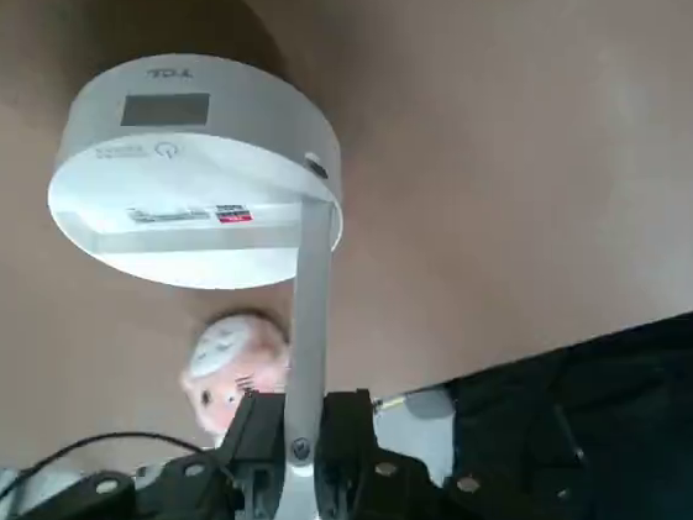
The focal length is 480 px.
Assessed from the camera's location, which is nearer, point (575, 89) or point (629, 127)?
point (575, 89)

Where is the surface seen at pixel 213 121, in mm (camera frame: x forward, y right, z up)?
(155, -43, 45)

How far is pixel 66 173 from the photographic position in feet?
0.548

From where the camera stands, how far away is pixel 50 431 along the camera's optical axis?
0.613m

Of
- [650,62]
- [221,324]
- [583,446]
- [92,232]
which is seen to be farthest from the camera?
[583,446]

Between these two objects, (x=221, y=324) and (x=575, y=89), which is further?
(x=221, y=324)

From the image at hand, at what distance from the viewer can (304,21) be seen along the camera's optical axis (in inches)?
7.77

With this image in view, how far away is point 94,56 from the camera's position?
0.203m

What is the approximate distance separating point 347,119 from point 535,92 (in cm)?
9.2

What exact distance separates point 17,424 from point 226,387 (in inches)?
16.27

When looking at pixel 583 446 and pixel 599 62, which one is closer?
pixel 599 62

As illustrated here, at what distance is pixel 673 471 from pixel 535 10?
2.456 ft

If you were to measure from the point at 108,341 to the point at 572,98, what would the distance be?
0.399 metres

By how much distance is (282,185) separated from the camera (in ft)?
0.584

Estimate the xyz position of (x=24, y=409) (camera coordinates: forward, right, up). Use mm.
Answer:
(540, -374, -174)

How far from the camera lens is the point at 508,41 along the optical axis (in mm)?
211

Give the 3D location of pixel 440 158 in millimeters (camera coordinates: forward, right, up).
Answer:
(265, 52, 56)

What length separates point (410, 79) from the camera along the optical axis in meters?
0.223

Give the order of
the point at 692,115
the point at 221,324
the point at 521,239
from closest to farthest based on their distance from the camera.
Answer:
the point at 692,115, the point at 521,239, the point at 221,324

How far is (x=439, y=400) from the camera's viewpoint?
33.83 inches

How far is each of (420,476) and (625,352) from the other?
0.768 metres

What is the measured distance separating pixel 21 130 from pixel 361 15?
174 mm

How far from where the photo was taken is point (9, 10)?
0.186m
